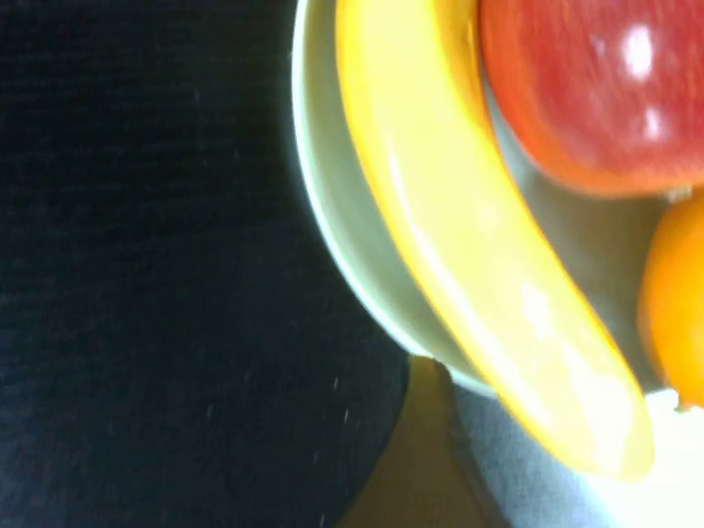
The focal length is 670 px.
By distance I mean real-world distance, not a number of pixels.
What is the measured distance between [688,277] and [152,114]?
0.14m

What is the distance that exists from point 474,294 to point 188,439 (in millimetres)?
99

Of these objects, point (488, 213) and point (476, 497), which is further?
point (488, 213)

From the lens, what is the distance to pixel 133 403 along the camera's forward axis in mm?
196

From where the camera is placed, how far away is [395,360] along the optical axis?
20.5cm

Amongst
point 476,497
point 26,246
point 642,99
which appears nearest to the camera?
point 476,497

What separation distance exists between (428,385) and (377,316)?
8.9 cm

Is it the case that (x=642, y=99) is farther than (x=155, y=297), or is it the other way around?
(x=155, y=297)

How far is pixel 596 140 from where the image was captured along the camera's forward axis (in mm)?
138

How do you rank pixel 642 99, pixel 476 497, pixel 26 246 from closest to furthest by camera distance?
pixel 476 497 → pixel 642 99 → pixel 26 246

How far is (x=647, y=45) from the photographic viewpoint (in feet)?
0.41

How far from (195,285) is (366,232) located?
0.05m

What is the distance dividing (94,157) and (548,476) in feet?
0.56

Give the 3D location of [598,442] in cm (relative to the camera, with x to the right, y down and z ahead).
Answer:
(6.4, 4.2, 17.3)

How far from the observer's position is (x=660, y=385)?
205mm

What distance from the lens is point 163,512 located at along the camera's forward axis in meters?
0.21

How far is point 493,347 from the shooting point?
0.17 meters

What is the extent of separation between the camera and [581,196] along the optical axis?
0.20 meters

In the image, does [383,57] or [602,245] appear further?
[602,245]

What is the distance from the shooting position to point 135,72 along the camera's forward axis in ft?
0.57

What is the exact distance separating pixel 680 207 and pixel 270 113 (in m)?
0.11

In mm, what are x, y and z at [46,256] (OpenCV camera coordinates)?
(-82, -6, 183)

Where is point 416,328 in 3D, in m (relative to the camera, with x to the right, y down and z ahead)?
(0.019, 0.014, 0.189)
